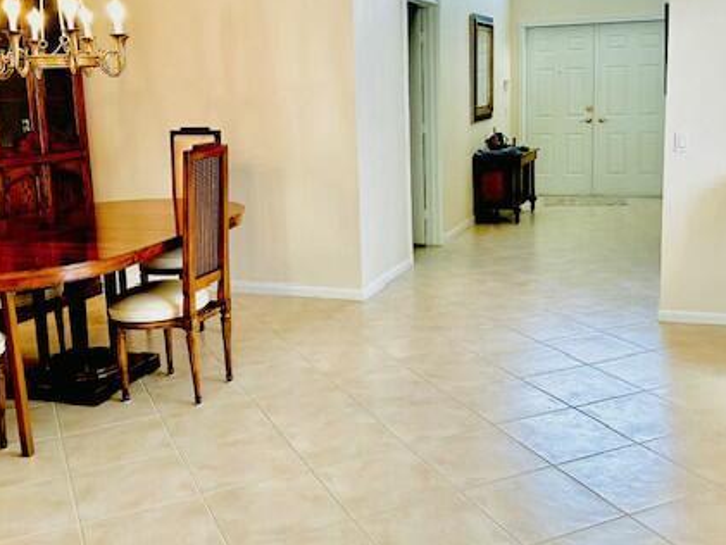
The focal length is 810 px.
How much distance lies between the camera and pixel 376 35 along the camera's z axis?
5.24 meters

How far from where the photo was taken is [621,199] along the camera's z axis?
29.6 ft

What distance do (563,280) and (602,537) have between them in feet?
10.5

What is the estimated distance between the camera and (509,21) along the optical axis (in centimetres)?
913

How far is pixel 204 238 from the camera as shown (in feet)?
11.8

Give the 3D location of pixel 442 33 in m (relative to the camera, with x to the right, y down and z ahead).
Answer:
(0.66, -1.98, 6.60)

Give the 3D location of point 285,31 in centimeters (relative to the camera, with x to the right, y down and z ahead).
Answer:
(-48, -150, 499)

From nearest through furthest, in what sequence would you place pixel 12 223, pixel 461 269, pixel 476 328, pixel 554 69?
pixel 12 223, pixel 476 328, pixel 461 269, pixel 554 69

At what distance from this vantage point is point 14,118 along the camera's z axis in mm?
5004

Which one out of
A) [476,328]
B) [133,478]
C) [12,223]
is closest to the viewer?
[133,478]

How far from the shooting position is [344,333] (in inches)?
178

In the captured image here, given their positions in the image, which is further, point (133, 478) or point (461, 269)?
point (461, 269)

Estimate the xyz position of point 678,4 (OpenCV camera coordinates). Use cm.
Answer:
(164, -139, 410)

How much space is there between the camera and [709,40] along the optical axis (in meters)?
4.11

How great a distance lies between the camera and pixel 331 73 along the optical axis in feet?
16.2

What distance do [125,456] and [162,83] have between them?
2972 mm

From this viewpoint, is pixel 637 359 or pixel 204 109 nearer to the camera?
pixel 637 359

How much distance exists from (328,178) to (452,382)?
1860 millimetres

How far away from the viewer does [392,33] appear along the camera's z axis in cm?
551

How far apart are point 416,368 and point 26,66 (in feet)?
7.38

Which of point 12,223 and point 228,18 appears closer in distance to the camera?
point 12,223

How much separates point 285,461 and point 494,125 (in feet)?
20.4

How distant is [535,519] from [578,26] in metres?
7.66
